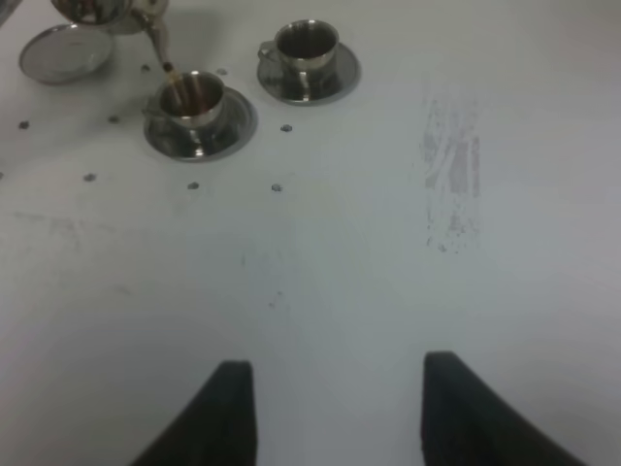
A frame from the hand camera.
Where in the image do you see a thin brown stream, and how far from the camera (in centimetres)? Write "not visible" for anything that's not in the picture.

(176, 84), 51 cm

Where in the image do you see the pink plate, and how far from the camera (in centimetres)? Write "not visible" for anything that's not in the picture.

not visible

